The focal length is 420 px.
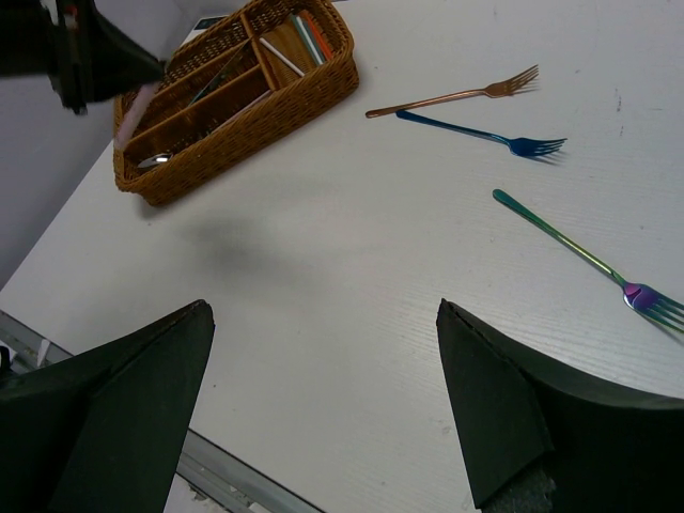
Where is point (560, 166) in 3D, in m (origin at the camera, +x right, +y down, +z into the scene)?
(0.221, -0.098, 0.420)

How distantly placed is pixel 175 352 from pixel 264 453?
0.321 m

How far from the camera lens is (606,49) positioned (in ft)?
1.525

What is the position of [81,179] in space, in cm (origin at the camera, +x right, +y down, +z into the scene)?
(-50.6, -16.3, 80.4)

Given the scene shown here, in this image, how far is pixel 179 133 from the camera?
0.654 metres

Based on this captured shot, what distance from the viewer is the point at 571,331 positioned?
345 millimetres

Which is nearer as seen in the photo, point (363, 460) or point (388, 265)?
point (363, 460)

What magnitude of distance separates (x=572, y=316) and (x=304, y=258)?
28.0 cm

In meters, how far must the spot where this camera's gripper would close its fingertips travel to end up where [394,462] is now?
0.255

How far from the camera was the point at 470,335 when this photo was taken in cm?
11.2

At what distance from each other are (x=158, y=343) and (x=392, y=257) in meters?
0.354

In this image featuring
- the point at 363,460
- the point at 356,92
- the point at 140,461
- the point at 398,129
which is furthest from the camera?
the point at 356,92

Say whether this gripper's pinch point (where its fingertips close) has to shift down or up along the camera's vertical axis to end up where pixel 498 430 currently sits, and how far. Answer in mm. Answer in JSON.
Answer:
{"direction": "down", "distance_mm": 21}

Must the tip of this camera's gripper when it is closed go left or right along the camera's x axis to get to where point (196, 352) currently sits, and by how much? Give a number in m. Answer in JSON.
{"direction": "left", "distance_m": 0.040}

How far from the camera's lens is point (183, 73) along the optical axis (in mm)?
755

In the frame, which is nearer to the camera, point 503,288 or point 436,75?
point 503,288

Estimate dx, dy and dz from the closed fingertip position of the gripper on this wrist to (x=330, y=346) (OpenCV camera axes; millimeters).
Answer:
(-5, 68, 272)

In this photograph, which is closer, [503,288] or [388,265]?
[503,288]

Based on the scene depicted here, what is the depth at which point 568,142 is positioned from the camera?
429 mm

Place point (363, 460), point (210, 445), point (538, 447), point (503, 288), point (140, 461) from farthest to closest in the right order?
point (210, 445) > point (503, 288) > point (363, 460) > point (140, 461) > point (538, 447)

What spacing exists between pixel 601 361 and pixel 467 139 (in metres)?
0.275

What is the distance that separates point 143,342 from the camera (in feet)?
0.330

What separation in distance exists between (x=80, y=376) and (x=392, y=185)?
0.439 meters

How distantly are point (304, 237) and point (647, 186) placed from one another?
1.146ft

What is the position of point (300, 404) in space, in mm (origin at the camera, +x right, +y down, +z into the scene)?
(-40, 137, 405)

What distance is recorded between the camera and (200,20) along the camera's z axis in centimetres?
90.6

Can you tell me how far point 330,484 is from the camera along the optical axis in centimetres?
35.9
